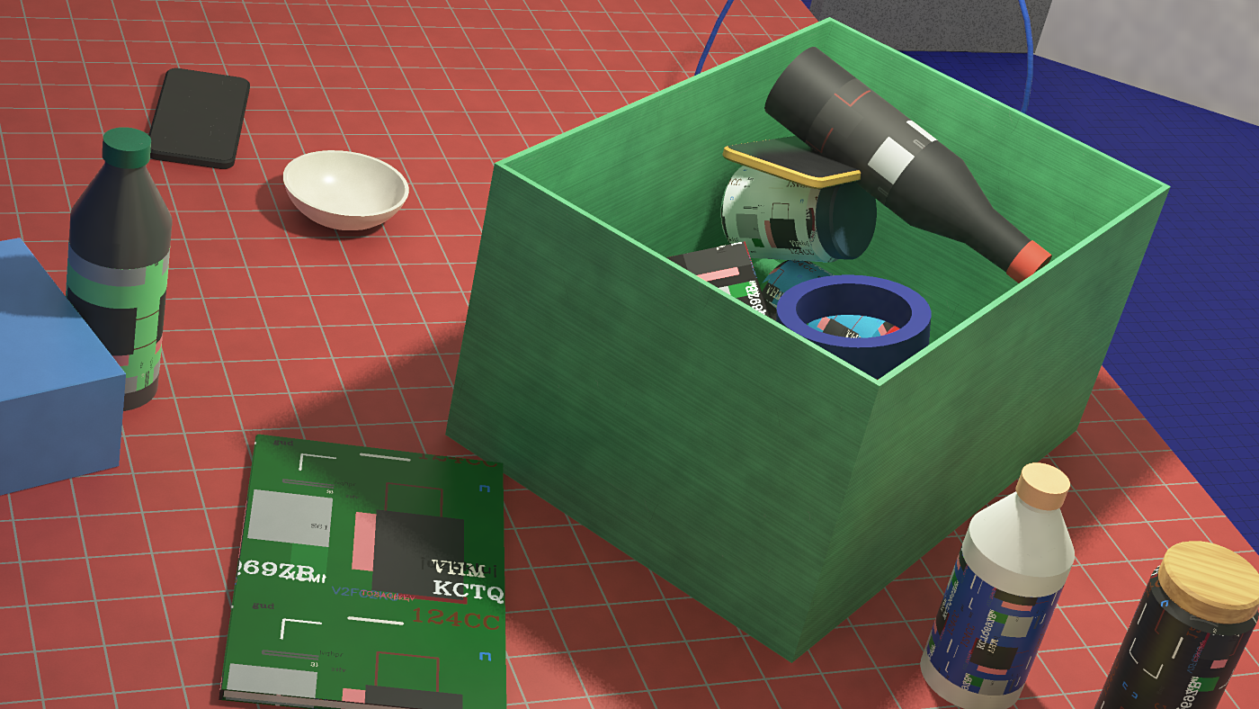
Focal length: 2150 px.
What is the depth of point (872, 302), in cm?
144.9
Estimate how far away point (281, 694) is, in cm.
125.2
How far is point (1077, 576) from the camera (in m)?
1.51
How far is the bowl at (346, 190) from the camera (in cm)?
169.2
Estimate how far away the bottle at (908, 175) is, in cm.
154.7
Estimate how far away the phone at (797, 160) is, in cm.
152.0
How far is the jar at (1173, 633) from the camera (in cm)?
126.4
